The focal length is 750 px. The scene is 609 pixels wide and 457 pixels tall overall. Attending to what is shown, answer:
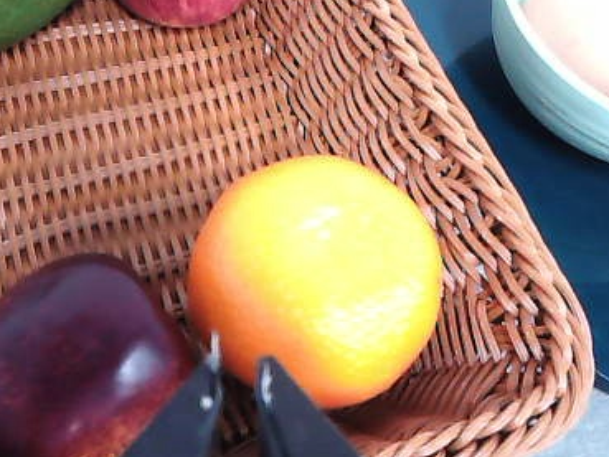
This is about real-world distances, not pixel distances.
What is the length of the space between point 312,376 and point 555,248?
5.50 inches

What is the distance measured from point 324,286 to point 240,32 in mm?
155

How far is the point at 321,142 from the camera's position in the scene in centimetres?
29.2

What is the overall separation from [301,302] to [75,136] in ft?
0.437

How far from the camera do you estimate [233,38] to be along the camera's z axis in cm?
31.7

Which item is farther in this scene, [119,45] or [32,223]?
[119,45]

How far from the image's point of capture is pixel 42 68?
0.297 m

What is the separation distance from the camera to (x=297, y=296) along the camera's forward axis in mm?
206

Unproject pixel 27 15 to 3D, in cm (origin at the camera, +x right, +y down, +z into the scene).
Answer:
(-10.5, -8.1, 27.6)

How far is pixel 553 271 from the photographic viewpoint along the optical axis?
226 millimetres

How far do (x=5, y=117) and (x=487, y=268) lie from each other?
0.612ft

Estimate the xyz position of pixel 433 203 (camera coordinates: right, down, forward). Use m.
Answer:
(0.042, -0.008, 0.250)

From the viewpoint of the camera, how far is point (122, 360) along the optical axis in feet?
0.624

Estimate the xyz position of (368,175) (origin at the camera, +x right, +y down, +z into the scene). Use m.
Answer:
(0.019, -0.016, 0.227)

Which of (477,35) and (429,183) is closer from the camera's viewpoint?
(429,183)

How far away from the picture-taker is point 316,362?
0.207 metres

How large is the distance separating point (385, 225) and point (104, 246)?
0.107 meters

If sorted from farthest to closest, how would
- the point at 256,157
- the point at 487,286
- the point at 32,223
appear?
the point at 256,157 > the point at 32,223 > the point at 487,286

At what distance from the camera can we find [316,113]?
0.963 ft

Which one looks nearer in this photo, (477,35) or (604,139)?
(604,139)

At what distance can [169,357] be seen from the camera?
0.198 m

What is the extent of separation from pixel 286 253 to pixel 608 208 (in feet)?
0.553

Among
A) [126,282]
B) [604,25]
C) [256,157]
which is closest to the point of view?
[126,282]
